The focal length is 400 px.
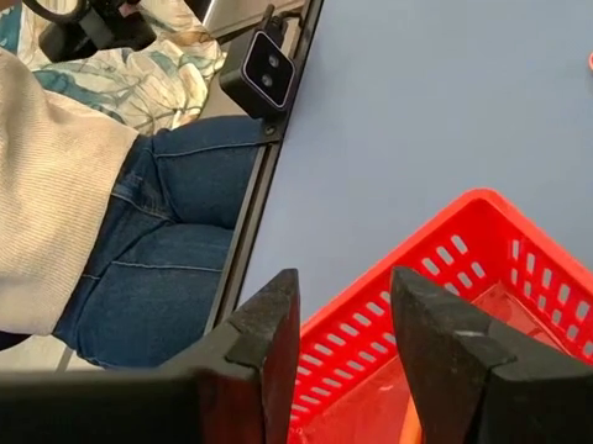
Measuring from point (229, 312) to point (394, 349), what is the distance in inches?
4.68

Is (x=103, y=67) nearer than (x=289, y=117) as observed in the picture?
No

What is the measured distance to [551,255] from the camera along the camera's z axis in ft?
0.393

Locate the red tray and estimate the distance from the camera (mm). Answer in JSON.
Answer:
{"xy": [494, 284], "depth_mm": 176}

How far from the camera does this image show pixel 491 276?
0.566 feet

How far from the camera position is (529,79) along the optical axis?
0.694 ft

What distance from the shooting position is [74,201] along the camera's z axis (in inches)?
19.98

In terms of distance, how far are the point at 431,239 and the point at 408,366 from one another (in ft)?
0.226

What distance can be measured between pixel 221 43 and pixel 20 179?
6.942 ft

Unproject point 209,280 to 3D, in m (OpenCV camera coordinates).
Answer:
(-0.099, 0.067, 0.463)

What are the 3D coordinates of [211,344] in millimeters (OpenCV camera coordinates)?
(-14, 20, 65)

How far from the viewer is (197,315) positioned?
17.83 inches

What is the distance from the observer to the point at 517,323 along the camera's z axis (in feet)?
0.547

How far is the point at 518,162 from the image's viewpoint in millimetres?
197

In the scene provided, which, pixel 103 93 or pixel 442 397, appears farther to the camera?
pixel 103 93

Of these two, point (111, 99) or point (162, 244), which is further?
point (111, 99)

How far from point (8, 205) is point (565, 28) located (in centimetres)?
55.8

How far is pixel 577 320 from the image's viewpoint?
0.424 ft
